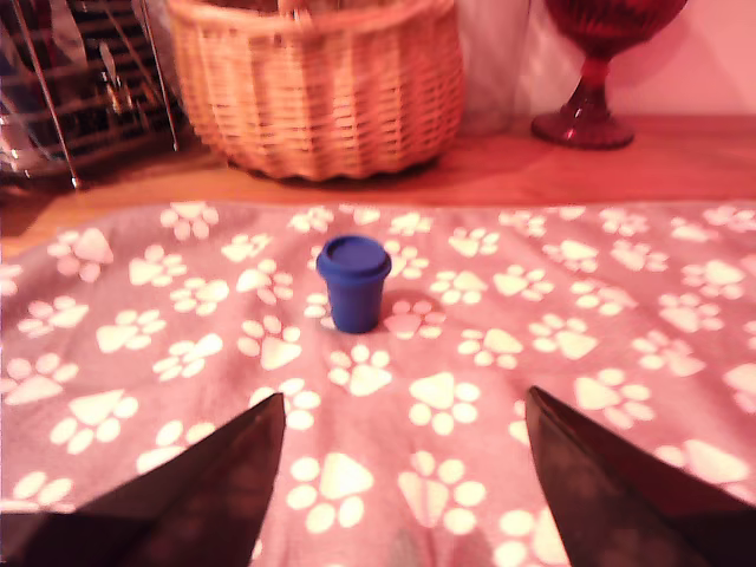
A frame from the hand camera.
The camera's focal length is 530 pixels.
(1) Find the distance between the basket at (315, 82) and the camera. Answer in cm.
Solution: around 34.9 centimetres
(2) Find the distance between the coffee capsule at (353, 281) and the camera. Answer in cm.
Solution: around 24.4 centimetres
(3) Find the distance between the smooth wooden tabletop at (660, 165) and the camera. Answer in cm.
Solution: around 44.5 centimetres
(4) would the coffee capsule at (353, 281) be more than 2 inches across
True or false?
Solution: false
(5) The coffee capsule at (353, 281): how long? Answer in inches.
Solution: around 1.9 inches
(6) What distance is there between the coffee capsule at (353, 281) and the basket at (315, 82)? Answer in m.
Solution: around 0.171 metres
